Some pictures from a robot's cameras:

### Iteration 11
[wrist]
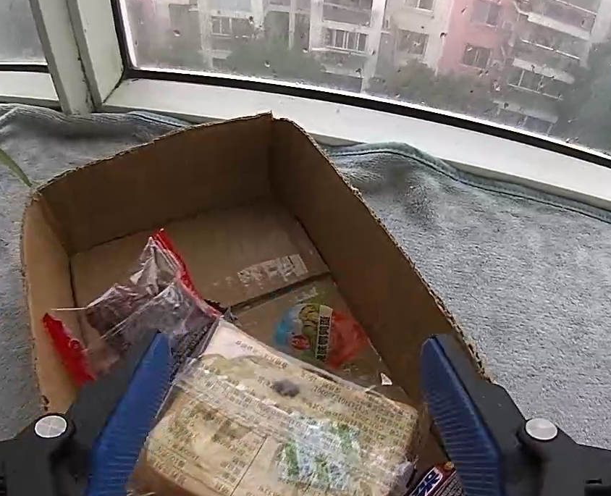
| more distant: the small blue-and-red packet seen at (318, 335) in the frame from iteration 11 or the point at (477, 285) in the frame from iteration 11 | the point at (477, 285) in the frame from iteration 11 |

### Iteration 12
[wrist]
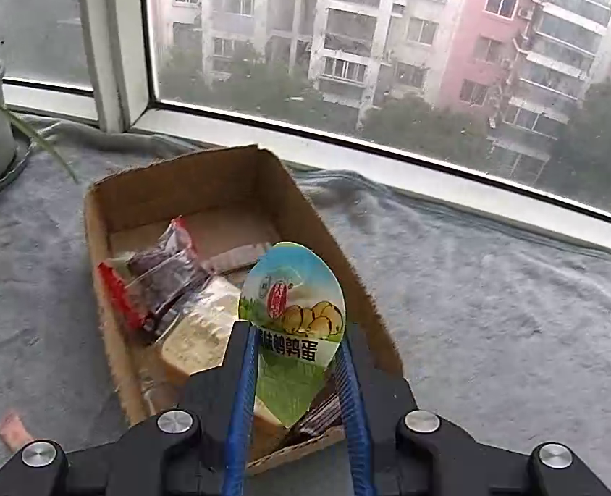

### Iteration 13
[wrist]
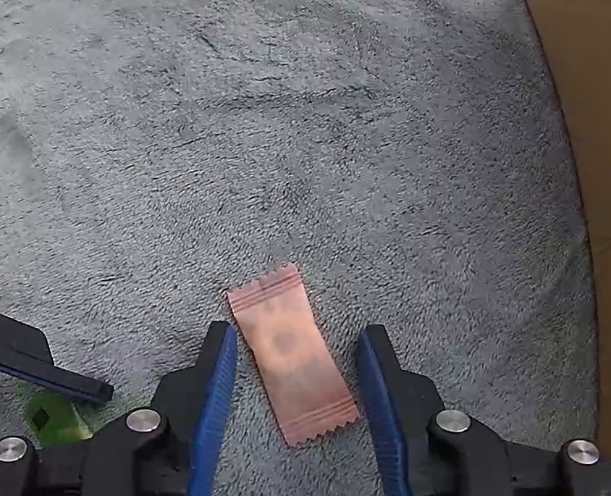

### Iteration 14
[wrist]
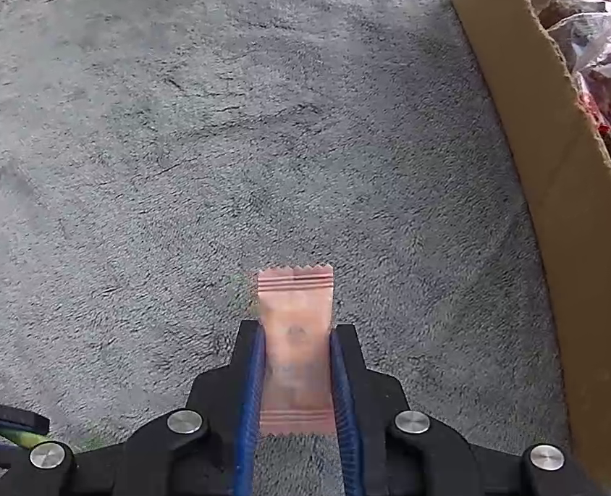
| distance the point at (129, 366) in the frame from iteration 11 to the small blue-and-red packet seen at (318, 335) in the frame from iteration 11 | 142 mm |

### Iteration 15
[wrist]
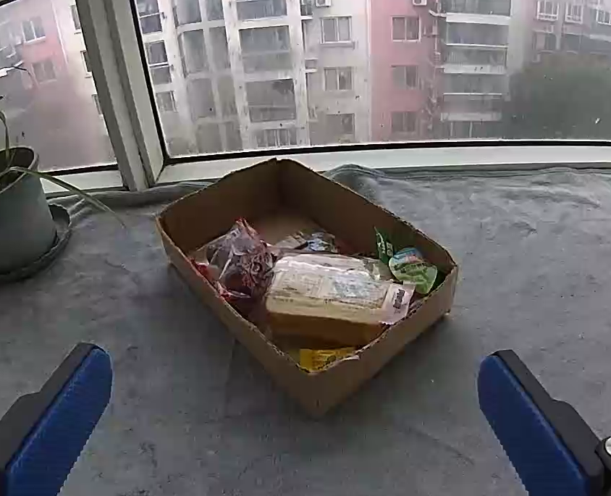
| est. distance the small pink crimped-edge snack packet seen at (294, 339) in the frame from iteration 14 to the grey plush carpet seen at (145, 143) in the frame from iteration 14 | 113 mm |
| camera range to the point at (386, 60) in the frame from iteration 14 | 196 mm |
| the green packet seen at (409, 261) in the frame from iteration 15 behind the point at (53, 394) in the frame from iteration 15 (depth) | 291 mm |
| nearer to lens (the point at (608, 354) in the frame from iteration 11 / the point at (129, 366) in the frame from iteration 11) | the point at (129, 366) in the frame from iteration 11 |
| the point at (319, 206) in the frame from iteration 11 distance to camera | 265 mm |
